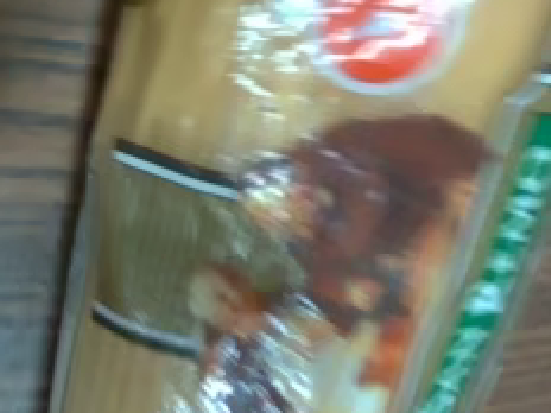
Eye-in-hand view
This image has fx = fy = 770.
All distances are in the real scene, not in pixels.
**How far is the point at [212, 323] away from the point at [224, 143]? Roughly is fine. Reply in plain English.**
The distance is about 3 cm.

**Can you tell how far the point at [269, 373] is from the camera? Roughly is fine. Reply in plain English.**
Maybe 13 cm.

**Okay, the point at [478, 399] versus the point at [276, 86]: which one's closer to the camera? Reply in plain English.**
The point at [276, 86] is closest.

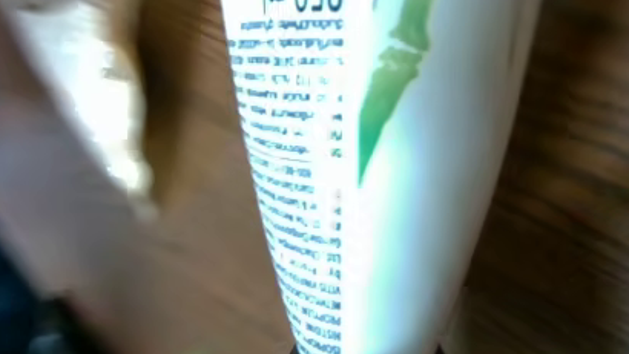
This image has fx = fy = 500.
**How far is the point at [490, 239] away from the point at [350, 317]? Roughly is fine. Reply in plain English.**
The distance is about 7 cm.

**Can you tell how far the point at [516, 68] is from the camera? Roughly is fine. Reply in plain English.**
Maybe 6 cm.

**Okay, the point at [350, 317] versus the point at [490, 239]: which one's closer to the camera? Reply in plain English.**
The point at [350, 317] is closest.

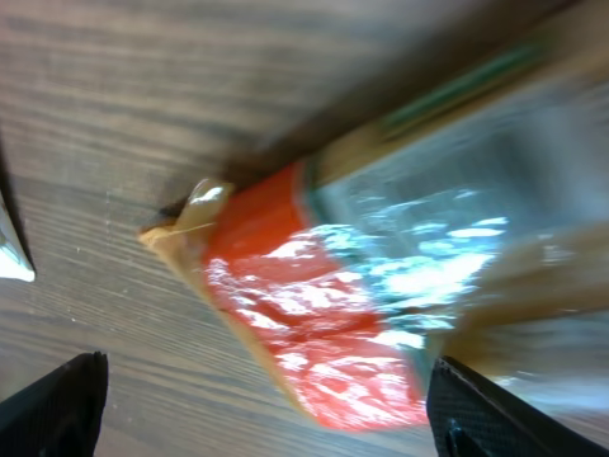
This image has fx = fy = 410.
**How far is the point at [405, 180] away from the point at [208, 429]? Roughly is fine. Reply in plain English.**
The distance is about 20 cm.

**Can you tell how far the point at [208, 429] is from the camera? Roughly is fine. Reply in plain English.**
Maybe 22 cm.

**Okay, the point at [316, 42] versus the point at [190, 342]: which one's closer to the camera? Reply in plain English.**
The point at [316, 42] is closest.

